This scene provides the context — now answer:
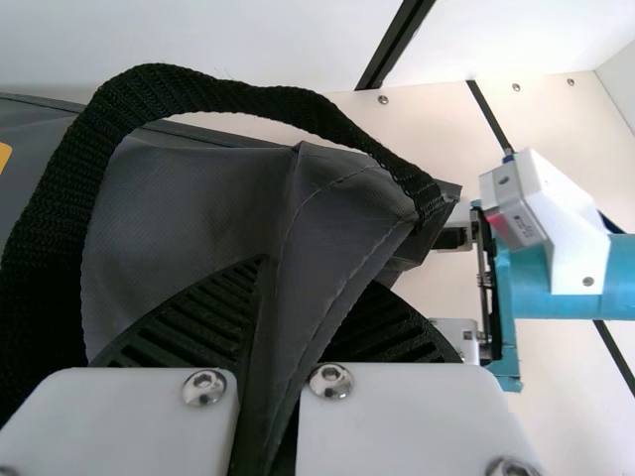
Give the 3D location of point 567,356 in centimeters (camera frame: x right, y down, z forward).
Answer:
(29.8, 14.9, 45.7)

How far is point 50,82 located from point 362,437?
0.40 metres

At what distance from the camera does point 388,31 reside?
0.42m

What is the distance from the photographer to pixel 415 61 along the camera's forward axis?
1.611 feet

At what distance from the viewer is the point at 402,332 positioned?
0.09 m

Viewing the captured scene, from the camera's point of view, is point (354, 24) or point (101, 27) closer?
point (101, 27)

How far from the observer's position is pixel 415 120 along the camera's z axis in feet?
1.69

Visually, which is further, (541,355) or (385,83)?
(385,83)

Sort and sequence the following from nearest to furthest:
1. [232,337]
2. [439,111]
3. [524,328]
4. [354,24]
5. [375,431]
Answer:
[375,431] < [232,337] < [354,24] < [524,328] < [439,111]

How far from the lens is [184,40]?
1.117 ft

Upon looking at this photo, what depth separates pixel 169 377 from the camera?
71 mm

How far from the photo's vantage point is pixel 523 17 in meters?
0.48

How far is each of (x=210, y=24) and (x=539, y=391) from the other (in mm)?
505

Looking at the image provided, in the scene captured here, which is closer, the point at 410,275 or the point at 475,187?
the point at 410,275

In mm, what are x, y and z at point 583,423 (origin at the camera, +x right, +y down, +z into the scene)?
(300, 216, 431)

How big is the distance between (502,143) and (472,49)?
5.40 inches

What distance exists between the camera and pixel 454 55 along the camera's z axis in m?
0.51

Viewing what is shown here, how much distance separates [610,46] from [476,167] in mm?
369

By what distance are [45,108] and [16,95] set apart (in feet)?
0.08

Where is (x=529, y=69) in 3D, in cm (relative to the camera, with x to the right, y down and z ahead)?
(33.9, -25.9, 61.3)

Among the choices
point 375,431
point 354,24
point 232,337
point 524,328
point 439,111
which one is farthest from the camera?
point 439,111

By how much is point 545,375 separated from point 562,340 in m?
0.05

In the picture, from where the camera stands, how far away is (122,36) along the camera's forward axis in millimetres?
317
